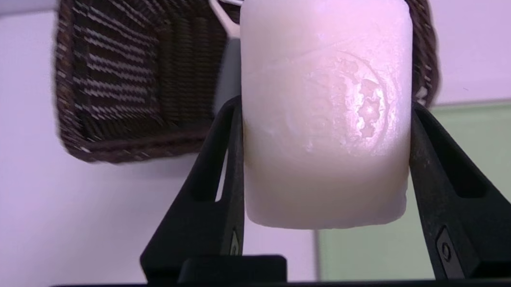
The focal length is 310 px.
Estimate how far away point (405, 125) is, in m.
0.115
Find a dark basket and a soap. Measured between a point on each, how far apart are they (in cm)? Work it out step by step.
Dark basket: pixel (141, 38), depth ≈ 33.1 cm
Soap: pixel (325, 33), depth ≈ 10.8 cm
Gap across the image ≈ 18.8 cm
Depth gap = 33.1 − 10.8 = 22.3 cm
Distance = √(gap across the image² + depth gap²) = √(18.8² + 22.3²) = 29.2 cm
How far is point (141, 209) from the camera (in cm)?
32.7
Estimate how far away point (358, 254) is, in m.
0.287
